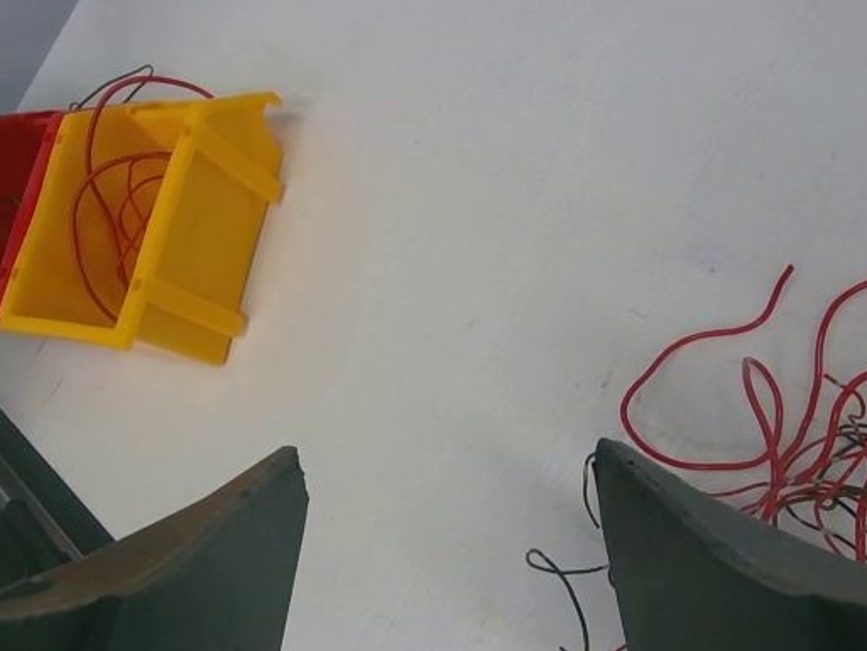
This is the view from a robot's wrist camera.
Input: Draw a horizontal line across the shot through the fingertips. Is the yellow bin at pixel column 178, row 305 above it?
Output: yes
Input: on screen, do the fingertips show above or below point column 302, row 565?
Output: above
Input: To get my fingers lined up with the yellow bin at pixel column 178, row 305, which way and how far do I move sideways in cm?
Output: left by 14.8 cm
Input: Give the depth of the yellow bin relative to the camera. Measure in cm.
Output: 35.6 cm
